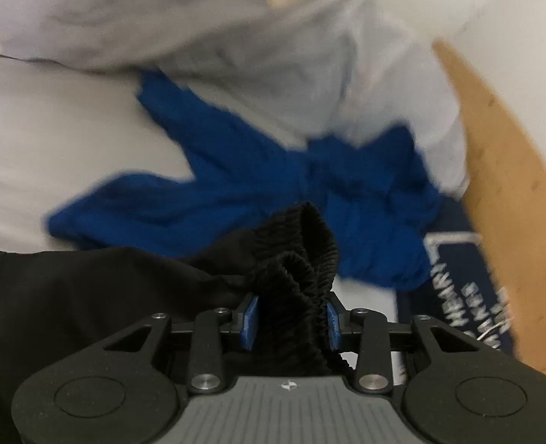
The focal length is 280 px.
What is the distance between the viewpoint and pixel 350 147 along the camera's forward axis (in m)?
0.543

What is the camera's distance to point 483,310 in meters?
0.411

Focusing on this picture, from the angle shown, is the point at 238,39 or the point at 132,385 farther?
the point at 238,39

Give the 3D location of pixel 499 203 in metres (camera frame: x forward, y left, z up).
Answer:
(0.646, -0.664, 0.063)

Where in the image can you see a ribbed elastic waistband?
(300,254)

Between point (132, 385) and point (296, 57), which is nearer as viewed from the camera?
point (132, 385)

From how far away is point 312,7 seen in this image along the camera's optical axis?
421 millimetres

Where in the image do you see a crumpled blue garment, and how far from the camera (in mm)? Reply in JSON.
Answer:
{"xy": [281, 184], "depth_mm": 384}

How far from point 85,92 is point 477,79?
116.7cm

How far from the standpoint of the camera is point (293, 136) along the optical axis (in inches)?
20.26

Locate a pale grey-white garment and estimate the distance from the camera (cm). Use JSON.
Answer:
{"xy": [243, 42], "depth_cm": 43.8}

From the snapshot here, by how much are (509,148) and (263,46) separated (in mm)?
775

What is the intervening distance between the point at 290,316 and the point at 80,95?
40.5 cm

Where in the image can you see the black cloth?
(73,306)

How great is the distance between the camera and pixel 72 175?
0.259 meters

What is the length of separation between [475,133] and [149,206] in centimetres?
97.7

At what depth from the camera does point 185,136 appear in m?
0.365

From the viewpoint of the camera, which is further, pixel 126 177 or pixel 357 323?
pixel 126 177

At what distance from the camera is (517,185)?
601 mm

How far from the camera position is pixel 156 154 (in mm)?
336

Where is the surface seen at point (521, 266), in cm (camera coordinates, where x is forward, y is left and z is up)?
(54.4, -66.8, -11.3)
